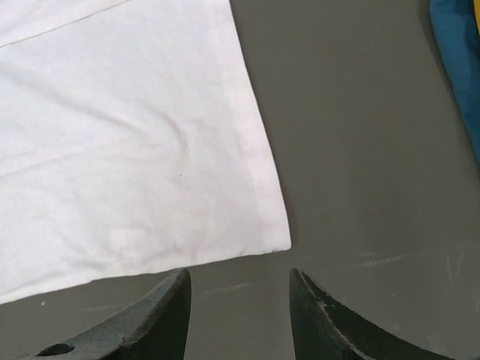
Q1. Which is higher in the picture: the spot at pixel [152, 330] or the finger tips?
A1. the finger tips

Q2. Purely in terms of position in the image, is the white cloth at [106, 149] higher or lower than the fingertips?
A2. higher

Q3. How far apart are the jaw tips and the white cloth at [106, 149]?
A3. 21.3 centimetres

